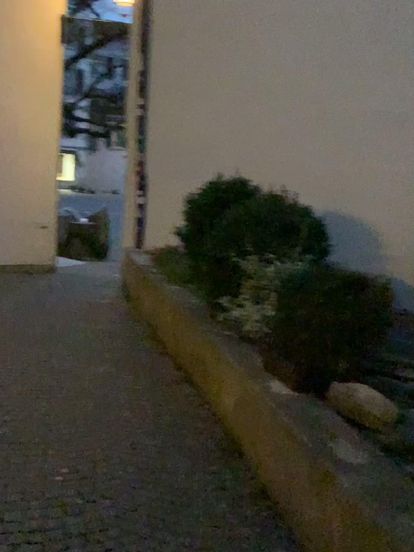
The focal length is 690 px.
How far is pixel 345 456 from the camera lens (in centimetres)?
261

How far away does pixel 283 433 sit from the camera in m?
3.05

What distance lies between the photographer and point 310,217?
16.3 feet

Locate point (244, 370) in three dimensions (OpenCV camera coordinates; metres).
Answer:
(0.20, 0.52, 3.78)

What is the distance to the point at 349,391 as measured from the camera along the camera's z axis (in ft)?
10.5

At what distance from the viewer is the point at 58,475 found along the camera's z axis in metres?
3.31

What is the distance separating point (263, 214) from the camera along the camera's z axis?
496 cm

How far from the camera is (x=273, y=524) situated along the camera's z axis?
2873mm

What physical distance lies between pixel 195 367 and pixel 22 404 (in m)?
1.08

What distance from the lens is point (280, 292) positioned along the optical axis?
3966 mm

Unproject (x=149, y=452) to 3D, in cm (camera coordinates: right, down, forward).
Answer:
(-30, 92, 363)

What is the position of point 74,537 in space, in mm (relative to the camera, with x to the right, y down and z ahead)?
(-518, 1024, 2746)

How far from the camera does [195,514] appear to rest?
117 inches
